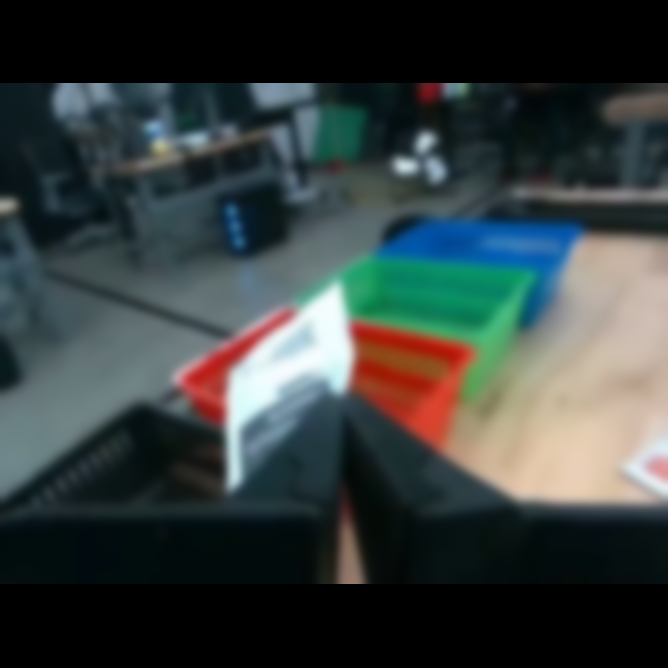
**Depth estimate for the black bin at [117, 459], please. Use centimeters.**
From the viewpoint of this photo, the black bin at [117, 459] is 25 cm away.

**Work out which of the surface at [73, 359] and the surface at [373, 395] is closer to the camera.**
When the surface at [73, 359] and the surface at [373, 395] are compared by distance to the camera, the closer is the surface at [373, 395].

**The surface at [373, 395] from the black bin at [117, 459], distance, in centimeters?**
The straight-line distance between the surface at [373, 395] and the black bin at [117, 459] is 17 cm.

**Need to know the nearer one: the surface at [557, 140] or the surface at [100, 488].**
Of the surface at [557, 140] and the surface at [100, 488], the lower depth value goes to the surface at [100, 488].

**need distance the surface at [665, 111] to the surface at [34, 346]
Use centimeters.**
Going straight from the surface at [665, 111] to the surface at [34, 346] covers 326 cm.

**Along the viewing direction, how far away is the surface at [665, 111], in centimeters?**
Measured from the camera, the surface at [665, 111] is 142 cm away.

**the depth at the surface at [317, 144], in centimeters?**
The distance from the camera to the surface at [317, 144] is 534 cm.

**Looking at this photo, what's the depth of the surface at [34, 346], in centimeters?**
Along the camera's viewing axis, the surface at [34, 346] is 272 cm out.

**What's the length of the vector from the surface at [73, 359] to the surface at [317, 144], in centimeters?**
The real-world distance between the surface at [73, 359] and the surface at [317, 144] is approximately 395 cm.

